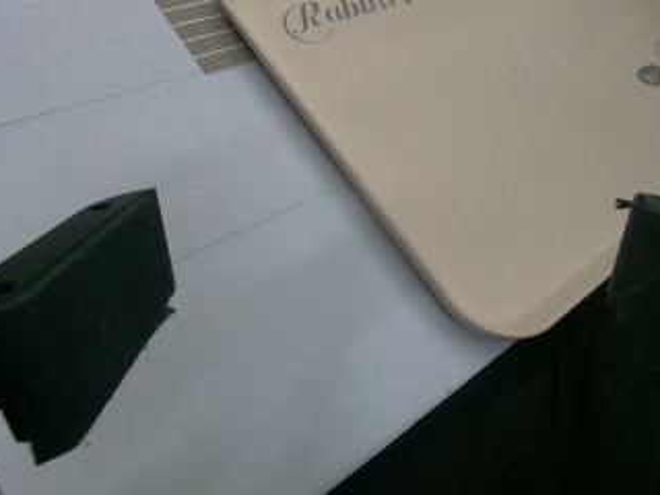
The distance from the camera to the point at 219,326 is 18 centimeters.
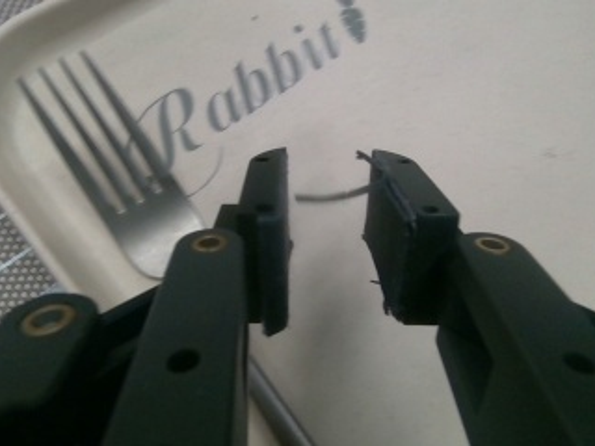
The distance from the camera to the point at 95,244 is 12 centimeters.
